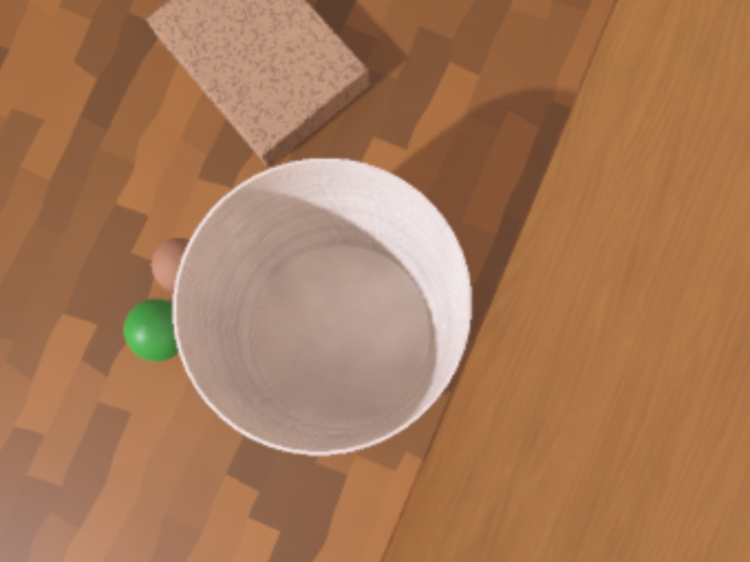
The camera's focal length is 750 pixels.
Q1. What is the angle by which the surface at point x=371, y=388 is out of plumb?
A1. 90°

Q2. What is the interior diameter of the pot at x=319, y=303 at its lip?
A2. 13.0 cm

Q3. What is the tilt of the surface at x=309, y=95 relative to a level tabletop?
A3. 1°

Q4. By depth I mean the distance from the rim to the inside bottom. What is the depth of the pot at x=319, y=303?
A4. 8.9 cm

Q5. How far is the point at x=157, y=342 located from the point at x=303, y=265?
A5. 9.2 cm

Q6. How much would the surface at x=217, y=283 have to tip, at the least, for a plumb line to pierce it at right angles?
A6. 80°

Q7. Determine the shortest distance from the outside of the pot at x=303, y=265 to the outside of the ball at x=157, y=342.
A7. 2.8 cm

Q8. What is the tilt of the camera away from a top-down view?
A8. 13°

